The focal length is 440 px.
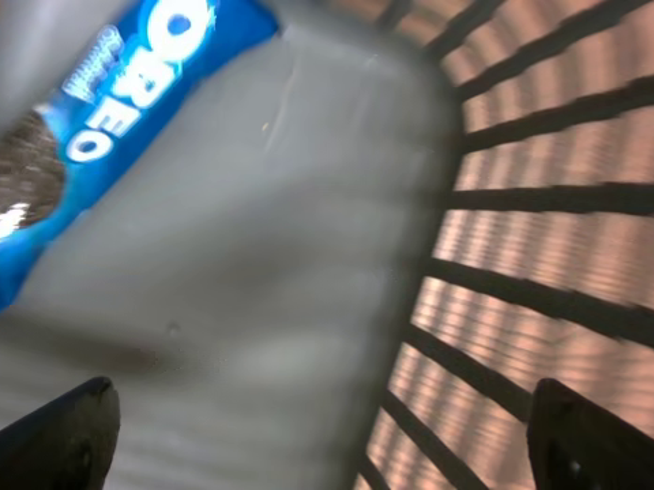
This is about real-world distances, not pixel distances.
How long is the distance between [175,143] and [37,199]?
0.221 feet

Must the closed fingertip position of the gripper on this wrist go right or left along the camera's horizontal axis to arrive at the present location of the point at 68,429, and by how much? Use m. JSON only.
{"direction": "left", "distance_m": 0.042}

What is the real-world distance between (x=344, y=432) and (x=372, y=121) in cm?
16.9

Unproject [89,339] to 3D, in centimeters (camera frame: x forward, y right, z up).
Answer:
(22.2, -12.2, -4.8)

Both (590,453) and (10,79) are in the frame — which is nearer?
(590,453)

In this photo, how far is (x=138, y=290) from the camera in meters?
0.225

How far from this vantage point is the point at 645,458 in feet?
0.211

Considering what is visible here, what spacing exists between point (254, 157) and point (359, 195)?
5.9cm

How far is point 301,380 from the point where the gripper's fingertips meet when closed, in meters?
0.151

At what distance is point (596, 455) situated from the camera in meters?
0.068

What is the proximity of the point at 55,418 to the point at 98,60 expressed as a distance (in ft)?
0.499

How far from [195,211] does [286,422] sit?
0.123 metres

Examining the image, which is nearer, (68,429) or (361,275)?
(68,429)

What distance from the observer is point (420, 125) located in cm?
23.7

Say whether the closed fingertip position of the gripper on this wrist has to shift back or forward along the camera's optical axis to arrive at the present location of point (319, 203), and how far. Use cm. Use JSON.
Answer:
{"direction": "forward", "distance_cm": 14.2}

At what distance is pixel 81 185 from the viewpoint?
190 millimetres

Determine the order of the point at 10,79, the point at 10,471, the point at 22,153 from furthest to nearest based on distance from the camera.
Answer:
1. the point at 10,79
2. the point at 22,153
3. the point at 10,471

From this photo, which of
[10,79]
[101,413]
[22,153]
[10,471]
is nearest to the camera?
[10,471]

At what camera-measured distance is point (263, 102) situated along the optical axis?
0.225 metres

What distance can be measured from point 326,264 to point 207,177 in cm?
7.7

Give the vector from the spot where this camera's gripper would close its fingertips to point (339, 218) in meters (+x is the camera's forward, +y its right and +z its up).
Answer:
(0.144, 0.010, 0.048)

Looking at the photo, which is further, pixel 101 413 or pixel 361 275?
pixel 361 275

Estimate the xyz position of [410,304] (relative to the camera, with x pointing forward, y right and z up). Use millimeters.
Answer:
(243, 46, -32)

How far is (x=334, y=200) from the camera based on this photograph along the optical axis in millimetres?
238

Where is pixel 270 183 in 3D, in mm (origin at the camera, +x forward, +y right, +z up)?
(231, -30, 32)

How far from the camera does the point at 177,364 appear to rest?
0.755 feet

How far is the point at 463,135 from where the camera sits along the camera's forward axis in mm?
234
